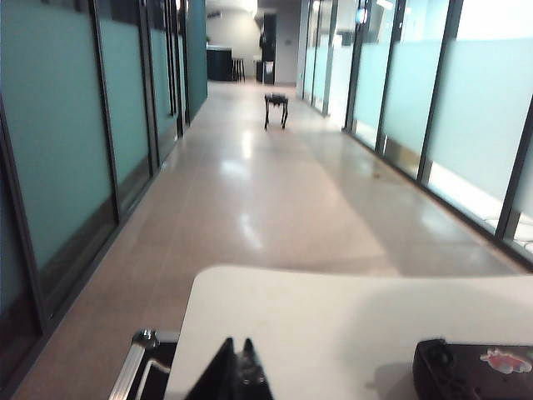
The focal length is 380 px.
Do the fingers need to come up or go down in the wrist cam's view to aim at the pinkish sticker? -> down
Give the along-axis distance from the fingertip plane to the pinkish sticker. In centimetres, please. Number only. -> 21.6
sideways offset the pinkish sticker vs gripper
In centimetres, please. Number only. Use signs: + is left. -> -26.3
